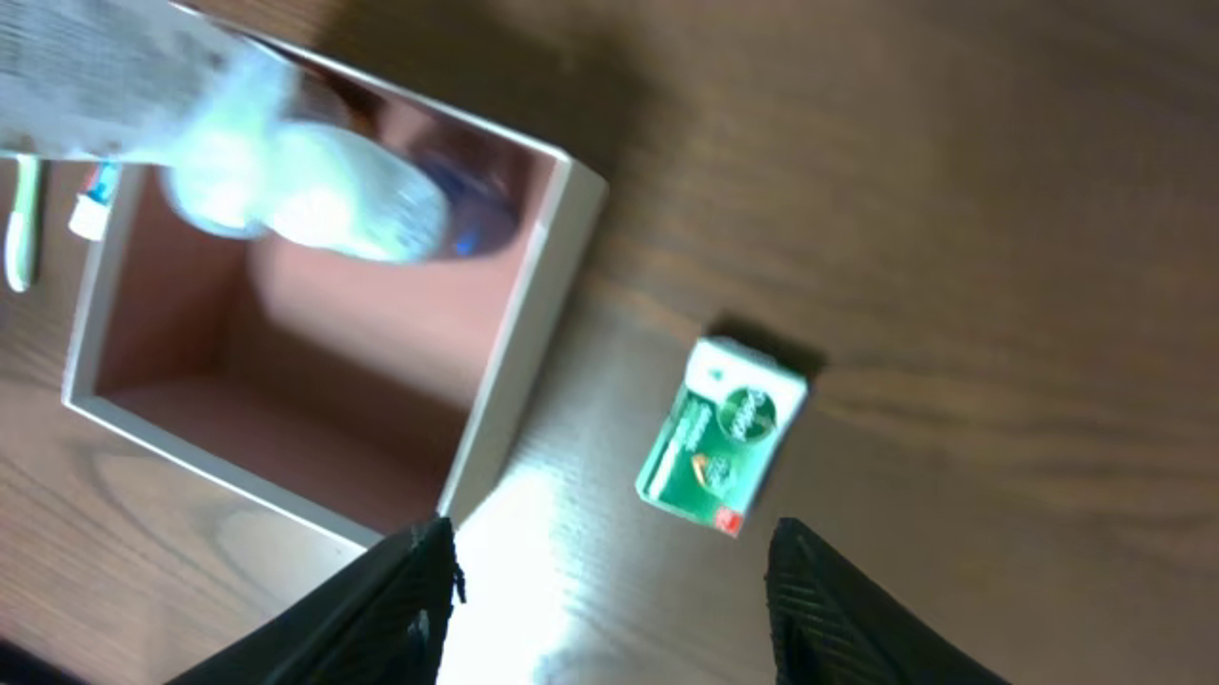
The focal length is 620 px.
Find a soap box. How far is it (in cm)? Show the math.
Pixel: (720, 432)
Endpoints: (686, 518), (759, 350)
Size in the image = √((759 − 686)² + (518 − 350)²) = 183 px
Physical size ≈ 9.1 cm
Distance from the camera = focal length × physical size ÷ size in the image = 620 × 9.1 ÷ 183 = 30.8 cm
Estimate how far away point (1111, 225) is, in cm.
28.6
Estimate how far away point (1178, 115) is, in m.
0.276
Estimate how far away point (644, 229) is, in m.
0.323
